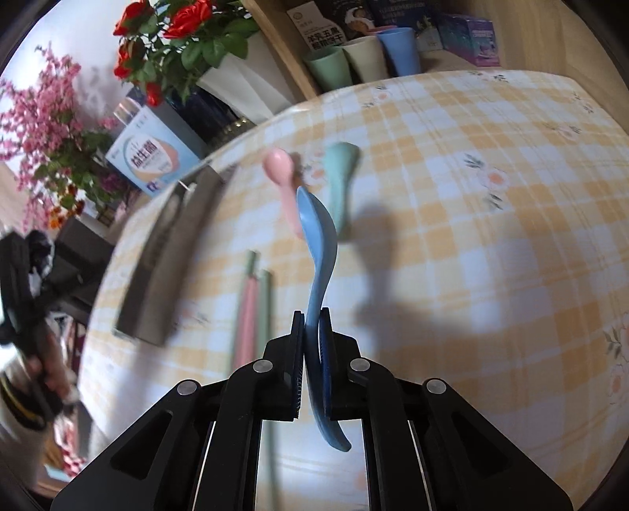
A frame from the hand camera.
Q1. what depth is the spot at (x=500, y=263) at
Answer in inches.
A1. About 4.8 inches.

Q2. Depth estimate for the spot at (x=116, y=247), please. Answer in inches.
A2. About 22.3 inches.

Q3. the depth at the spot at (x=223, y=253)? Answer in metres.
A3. About 0.261 metres.

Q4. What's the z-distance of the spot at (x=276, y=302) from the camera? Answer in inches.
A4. About 7.6 inches.

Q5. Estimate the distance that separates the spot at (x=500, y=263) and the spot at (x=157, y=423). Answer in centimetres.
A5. About 19.0 centimetres.

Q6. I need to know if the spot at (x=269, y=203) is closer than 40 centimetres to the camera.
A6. Yep.

